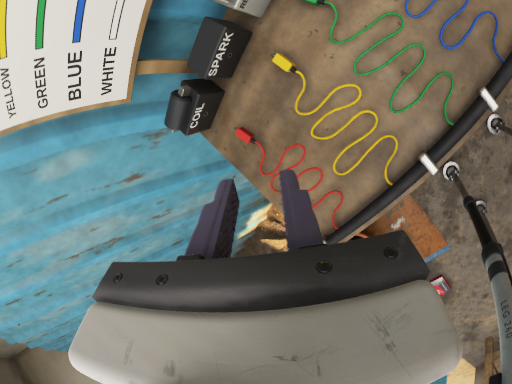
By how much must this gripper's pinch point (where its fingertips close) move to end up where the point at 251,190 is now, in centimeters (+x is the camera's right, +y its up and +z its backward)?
(-2.3, 0.4, -88.0)

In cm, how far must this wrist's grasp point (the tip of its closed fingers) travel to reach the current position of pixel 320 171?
17.0

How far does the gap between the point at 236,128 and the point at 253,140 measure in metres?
0.037

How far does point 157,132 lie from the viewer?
0.439 meters

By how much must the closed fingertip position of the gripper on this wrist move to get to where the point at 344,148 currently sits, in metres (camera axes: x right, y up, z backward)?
(0.112, 0.052, -0.110)

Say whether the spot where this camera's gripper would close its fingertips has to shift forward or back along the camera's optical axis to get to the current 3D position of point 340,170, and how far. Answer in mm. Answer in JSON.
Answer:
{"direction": "forward", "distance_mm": 128}

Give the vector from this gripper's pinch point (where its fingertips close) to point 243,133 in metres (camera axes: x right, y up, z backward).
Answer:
(-0.021, 0.087, -0.181)

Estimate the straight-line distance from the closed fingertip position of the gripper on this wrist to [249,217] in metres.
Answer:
1.265

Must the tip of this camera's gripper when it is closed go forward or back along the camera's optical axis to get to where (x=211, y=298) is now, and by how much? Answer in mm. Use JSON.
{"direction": "back", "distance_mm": 98}

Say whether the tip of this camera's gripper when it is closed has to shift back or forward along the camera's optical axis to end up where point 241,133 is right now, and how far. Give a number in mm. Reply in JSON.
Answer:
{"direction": "forward", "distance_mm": 183}

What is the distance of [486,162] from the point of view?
623 millimetres

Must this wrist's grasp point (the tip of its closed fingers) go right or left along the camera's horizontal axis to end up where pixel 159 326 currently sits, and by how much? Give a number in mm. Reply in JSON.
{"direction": "left", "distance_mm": 27}

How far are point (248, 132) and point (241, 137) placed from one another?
1.4cm

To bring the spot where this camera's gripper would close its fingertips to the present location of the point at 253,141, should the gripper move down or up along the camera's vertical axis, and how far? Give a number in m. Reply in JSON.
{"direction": "up", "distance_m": 0.075}

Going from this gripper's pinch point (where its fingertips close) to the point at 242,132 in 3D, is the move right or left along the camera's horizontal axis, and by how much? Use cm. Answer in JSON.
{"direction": "left", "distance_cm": 2.3}

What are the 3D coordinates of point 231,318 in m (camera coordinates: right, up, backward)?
(-0.006, -0.031, -0.048)

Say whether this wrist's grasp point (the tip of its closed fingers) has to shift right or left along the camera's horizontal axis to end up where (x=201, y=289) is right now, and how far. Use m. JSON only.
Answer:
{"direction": "left", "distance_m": 0.018}

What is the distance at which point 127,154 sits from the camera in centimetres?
42.0

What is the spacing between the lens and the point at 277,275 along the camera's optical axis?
0.190 feet
